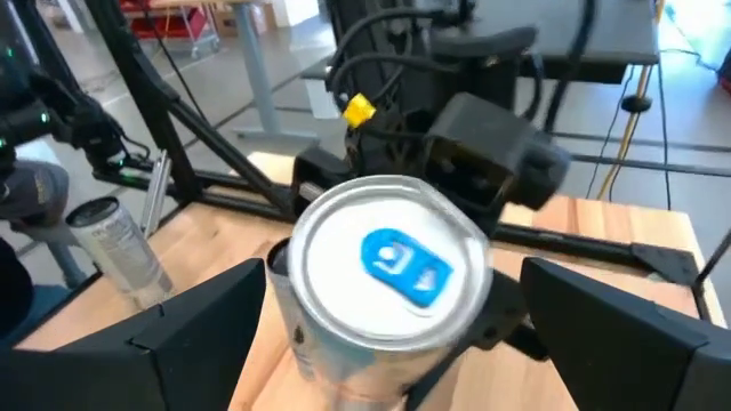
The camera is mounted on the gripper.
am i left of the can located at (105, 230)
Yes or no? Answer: no
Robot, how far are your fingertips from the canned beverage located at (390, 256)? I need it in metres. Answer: It measures 0.014 metres.
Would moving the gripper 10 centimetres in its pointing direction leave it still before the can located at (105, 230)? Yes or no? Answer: yes
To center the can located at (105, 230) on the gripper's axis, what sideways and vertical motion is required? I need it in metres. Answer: The gripper should go 0.286 metres left and 0.105 metres down.
